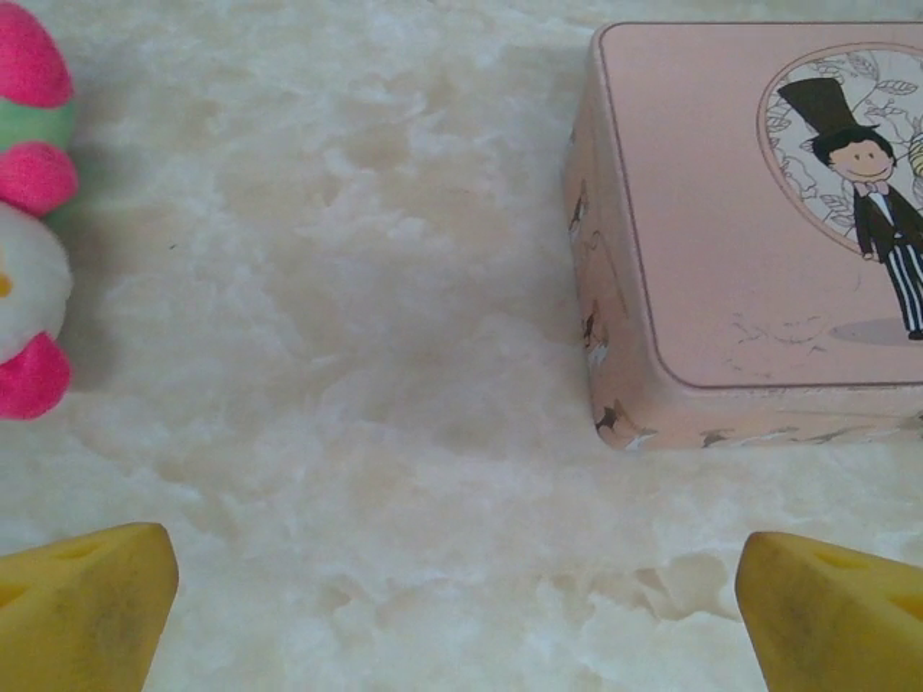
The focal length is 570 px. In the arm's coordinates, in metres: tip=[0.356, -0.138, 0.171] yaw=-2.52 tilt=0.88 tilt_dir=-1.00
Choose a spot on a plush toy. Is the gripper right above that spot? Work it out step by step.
Plush toy: at (29, 216)
Where the gripper would land: (431, 588)
Gap right in the picture ≈ -0.186 m
Gap up in the picture ≈ 0.152 m
Picture right, in the arm's axes = (cos(yaw), sin(yaw)) = (cos(-2.52), sin(-2.52)) = (-0.813, -0.582)
Picture up, in the arm's axes = (-sin(yaw), cos(yaw)) = (0.582, -0.813)
Move = gap right × picture right + gap up × picture up = -0.186 × (-0.813, -0.582) + 0.152 × (0.582, -0.813) = (0.240, -0.015) m
Target = tip + move = (0.356, -0.138) + (0.240, -0.015) = (0.596, -0.153) m
Length of the move = √(0.240² + (-0.015)²) = 0.240 m
Lined up (within 0.02 m)? 0.240 ≥ 0.02, so no
